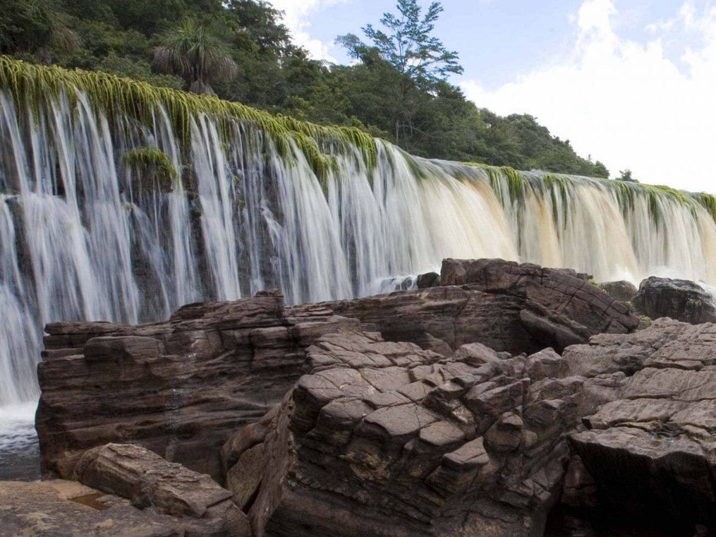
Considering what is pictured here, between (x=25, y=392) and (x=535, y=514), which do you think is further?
(x=25, y=392)

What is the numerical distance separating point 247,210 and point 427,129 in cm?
2503

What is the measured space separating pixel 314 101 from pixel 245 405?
28315 millimetres

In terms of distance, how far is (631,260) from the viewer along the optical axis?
64.1ft

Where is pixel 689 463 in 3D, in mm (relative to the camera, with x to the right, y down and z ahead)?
(2333, 1370, 4455)

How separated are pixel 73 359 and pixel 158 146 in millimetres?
7101

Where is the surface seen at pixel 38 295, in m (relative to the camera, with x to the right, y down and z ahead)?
(-4.93, 0.42, 10.59)

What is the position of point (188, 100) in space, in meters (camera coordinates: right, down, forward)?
(-3.20, -3.20, 12.91)

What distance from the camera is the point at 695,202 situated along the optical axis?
72.9 feet

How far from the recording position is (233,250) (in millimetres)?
12850

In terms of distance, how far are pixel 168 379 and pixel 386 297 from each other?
10.9ft

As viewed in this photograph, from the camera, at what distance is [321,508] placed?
430 centimetres

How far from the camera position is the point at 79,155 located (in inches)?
457

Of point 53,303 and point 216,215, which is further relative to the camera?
point 216,215

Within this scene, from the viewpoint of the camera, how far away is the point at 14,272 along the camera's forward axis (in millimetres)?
10450

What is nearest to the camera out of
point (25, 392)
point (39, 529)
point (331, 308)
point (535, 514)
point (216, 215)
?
point (39, 529)

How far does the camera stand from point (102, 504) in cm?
453

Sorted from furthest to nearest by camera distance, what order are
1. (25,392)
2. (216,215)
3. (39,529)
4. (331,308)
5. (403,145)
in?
(403,145), (216,215), (25,392), (331,308), (39,529)

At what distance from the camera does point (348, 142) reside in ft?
50.3

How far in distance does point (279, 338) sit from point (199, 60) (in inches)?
838

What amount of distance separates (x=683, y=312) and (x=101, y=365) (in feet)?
32.0

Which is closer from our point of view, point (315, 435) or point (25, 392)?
point (315, 435)

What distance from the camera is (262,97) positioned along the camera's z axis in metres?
31.5
